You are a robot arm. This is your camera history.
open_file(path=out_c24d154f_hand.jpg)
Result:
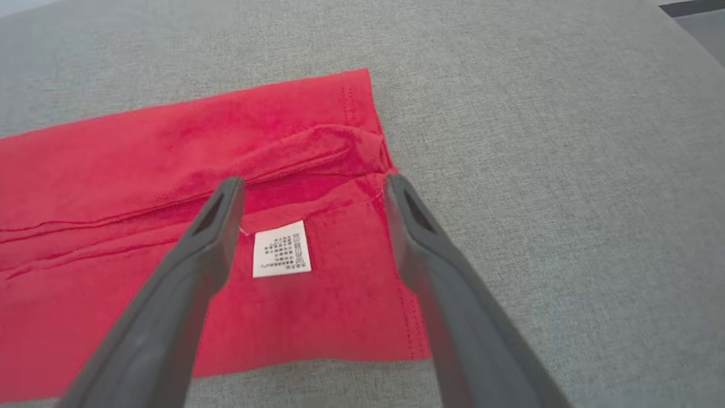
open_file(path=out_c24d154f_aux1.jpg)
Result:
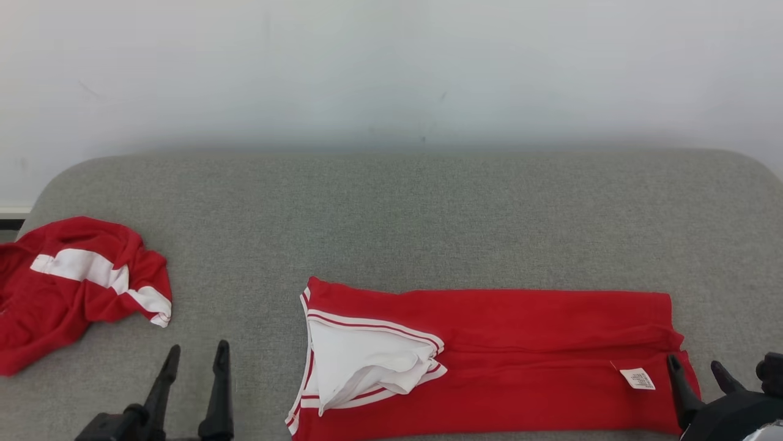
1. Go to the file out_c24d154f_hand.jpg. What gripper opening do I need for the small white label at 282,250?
27 mm.
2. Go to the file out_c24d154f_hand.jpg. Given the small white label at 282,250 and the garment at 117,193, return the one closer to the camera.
The small white label.
